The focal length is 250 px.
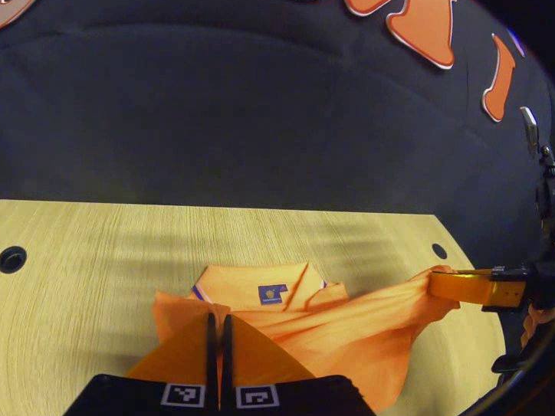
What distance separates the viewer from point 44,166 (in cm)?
23.4

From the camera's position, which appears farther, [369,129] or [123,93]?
[369,129]

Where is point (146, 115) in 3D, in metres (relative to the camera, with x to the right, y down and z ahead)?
(-0.144, -0.125, 0.234)

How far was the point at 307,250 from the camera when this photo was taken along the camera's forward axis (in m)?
0.373

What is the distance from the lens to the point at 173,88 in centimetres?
22.1

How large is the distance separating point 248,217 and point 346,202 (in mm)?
195

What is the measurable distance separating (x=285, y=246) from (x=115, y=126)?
0.990 feet

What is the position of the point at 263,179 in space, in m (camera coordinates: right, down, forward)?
(-0.020, -0.048, 0.361)

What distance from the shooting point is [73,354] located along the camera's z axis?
0.140 metres

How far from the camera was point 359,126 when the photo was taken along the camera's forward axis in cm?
32.7

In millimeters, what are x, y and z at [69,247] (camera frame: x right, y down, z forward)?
(-279, 60, 241)

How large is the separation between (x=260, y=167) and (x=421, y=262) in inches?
15.04

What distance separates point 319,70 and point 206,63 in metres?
0.130

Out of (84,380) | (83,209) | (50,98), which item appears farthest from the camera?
(83,209)

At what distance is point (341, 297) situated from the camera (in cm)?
30.5

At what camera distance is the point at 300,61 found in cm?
23.8

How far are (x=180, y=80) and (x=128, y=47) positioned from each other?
0.246ft

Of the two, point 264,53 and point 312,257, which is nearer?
point 264,53

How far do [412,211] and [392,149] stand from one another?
28.8 cm

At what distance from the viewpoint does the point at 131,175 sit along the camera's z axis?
0.952 ft

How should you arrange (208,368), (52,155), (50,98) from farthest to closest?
(52,155) > (50,98) > (208,368)

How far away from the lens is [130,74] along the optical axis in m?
0.191

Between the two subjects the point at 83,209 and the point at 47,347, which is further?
the point at 83,209
